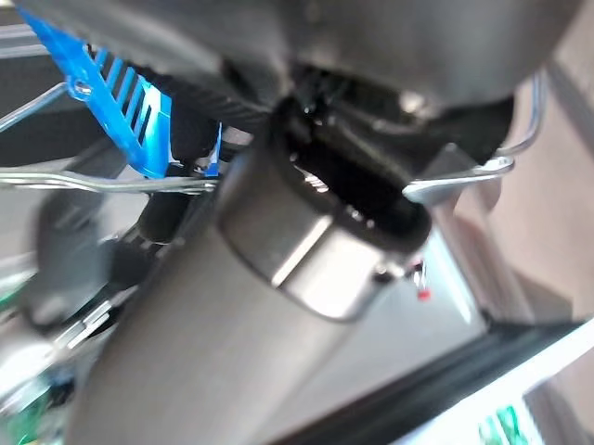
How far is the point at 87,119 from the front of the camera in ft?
2.057

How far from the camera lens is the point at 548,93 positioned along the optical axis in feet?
2.177

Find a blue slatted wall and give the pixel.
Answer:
[130, 102]
